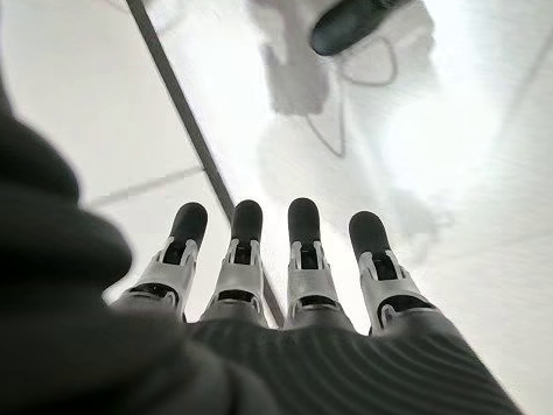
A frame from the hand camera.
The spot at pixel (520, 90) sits 510 millimetres from the camera.
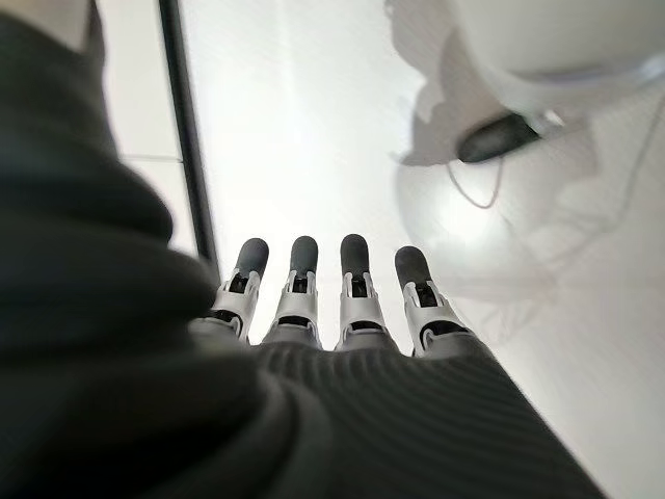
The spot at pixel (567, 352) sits 535 millimetres from the camera.
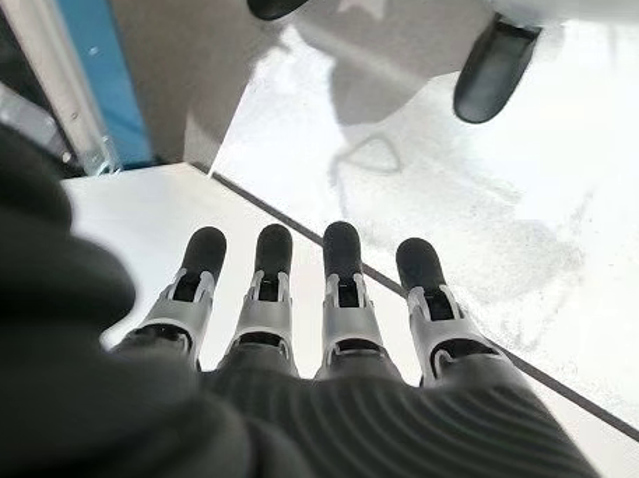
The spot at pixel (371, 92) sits 577 millimetres from the camera.
